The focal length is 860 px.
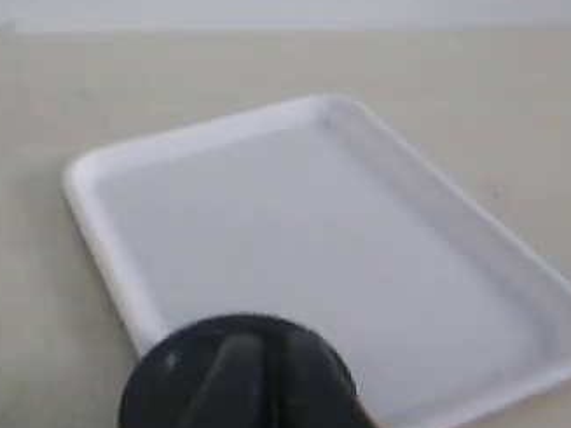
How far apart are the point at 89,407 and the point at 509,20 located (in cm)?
47.1

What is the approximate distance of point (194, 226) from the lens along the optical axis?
47.6cm

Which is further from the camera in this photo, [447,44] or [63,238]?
[447,44]

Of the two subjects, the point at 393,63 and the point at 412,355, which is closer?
the point at 412,355

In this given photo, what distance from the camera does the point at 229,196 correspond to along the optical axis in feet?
1.64

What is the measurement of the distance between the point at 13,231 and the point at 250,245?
131 mm

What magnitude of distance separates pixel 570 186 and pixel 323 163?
0.481 feet

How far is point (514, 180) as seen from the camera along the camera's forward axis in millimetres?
517

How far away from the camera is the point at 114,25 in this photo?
683mm

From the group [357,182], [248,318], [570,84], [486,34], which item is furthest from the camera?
[486,34]

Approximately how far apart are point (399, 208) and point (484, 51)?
23.2cm

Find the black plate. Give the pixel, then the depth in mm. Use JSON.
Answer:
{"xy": [158, 399], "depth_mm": 344}

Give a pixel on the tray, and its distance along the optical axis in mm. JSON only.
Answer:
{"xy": [423, 234], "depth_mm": 471}

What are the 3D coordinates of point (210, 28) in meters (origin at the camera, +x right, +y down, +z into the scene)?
(-0.061, -0.149, 0.686)

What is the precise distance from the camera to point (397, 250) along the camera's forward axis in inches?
18.10

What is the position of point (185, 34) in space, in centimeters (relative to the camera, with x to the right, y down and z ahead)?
(-8.1, -14.6, 69.0)

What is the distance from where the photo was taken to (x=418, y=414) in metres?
0.37

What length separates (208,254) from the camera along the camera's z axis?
45.6cm

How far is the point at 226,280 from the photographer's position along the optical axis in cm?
43.8
